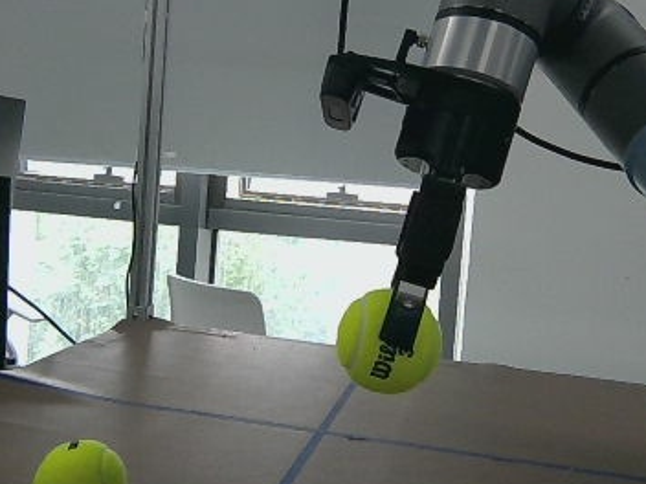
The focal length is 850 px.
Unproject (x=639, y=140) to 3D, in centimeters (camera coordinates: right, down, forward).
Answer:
(21.7, -7.0, 58.1)

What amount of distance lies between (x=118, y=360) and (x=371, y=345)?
26.41 inches

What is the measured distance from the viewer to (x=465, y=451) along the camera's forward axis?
2.937ft

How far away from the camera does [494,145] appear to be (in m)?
0.54

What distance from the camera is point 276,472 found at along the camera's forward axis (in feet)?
2.62

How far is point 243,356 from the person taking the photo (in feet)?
3.90

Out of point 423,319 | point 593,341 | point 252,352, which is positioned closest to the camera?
point 423,319

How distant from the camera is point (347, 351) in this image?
0.54m

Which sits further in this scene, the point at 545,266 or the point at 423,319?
the point at 545,266

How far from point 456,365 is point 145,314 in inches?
19.46

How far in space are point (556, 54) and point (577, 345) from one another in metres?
1.89

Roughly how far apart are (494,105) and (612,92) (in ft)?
0.38

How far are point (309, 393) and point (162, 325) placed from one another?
1.217 feet

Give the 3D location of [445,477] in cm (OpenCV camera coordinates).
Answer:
(11.6, 22.3, 82.3)

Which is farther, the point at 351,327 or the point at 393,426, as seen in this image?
the point at 393,426

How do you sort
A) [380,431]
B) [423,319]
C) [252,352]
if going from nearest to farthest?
[423,319] → [380,431] → [252,352]

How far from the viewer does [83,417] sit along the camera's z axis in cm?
90.6

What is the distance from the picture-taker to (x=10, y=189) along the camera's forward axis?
113.5cm

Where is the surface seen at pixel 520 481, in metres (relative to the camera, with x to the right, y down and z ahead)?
(0.188, 0.228, 0.829)

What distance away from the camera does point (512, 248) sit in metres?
2.40

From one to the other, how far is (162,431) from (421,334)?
0.43m

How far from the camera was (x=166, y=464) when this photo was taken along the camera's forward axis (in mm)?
797
